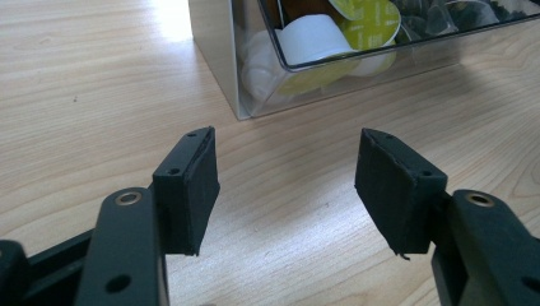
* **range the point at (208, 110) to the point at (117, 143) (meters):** 0.068
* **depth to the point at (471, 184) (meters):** 0.200
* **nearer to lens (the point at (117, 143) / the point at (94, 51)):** point at (117, 143)
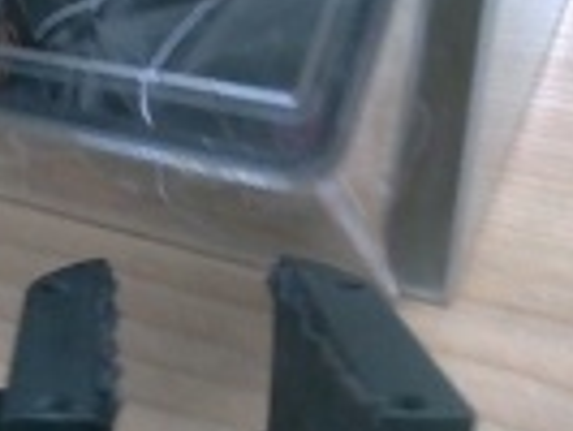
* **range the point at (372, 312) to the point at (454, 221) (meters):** 0.084
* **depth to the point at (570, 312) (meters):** 0.188
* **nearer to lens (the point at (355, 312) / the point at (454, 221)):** point at (355, 312)
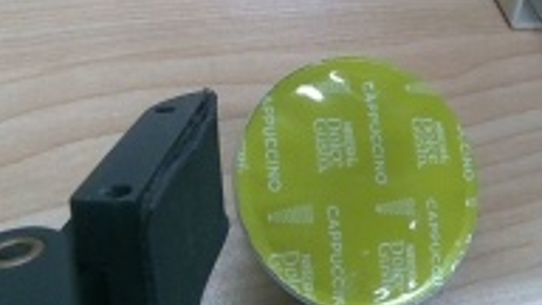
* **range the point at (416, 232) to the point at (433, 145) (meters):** 0.019
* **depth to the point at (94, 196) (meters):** 0.077
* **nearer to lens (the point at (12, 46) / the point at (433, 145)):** point at (433, 145)
